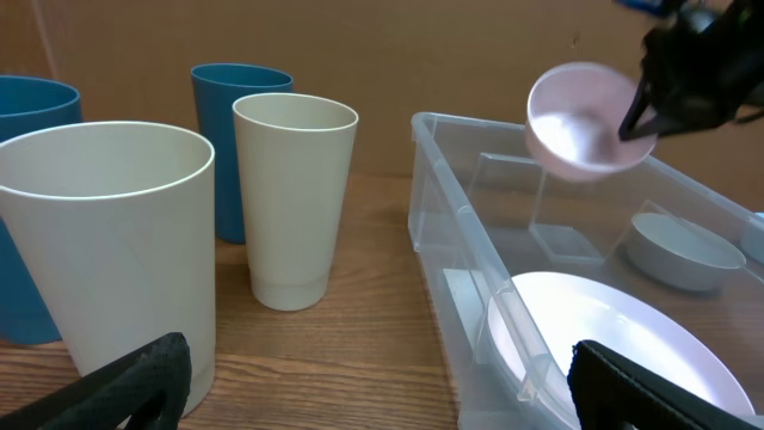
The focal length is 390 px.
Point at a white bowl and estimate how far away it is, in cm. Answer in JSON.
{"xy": [681, 252], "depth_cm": 38.9}
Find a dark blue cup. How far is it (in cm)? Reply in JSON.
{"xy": [221, 85], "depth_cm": 31.3}
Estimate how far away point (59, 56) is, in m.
0.52
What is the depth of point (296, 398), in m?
0.27
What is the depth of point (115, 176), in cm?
21.3
